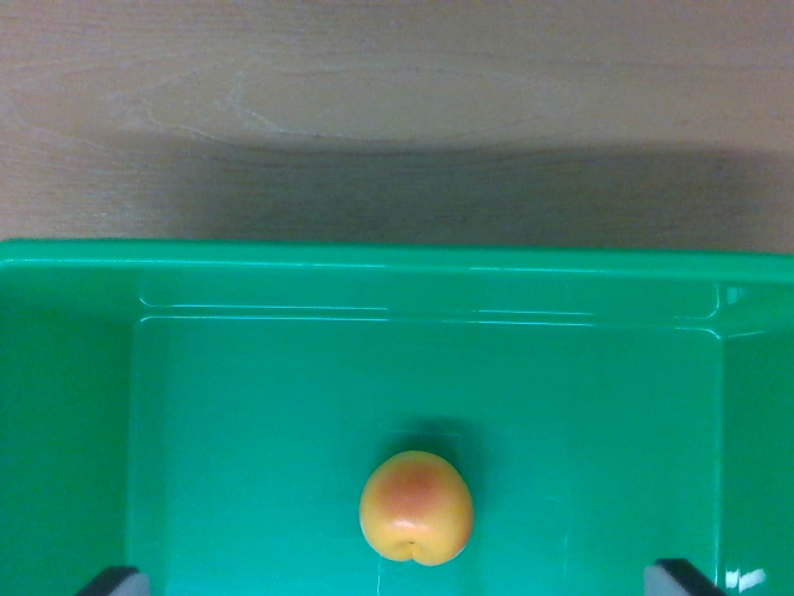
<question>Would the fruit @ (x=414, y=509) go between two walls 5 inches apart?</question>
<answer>yes</answer>
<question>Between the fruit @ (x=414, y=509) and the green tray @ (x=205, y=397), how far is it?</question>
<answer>about 14.5 centimeters</answer>
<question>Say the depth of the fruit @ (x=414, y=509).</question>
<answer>about 39.0 centimeters</answer>
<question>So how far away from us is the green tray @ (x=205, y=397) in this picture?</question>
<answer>about 44.8 centimeters</answer>
